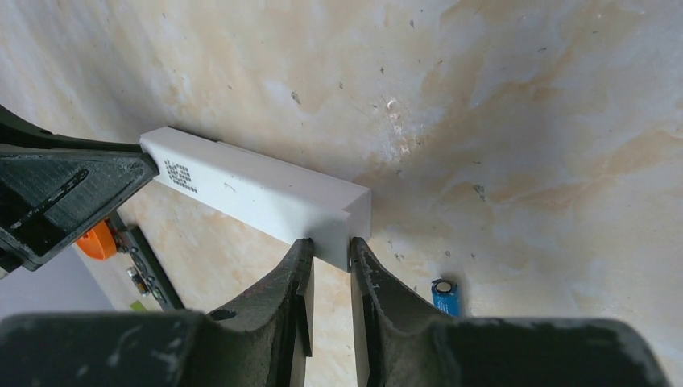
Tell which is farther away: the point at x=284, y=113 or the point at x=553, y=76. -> The point at x=284, y=113
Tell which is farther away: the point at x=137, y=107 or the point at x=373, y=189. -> The point at x=137, y=107
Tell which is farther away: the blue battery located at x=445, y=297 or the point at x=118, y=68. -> The point at x=118, y=68
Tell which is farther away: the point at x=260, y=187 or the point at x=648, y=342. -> The point at x=260, y=187
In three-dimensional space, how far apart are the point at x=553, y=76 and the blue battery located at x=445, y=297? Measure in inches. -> 3.5 inches
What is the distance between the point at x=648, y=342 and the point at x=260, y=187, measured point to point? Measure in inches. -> 5.8 inches
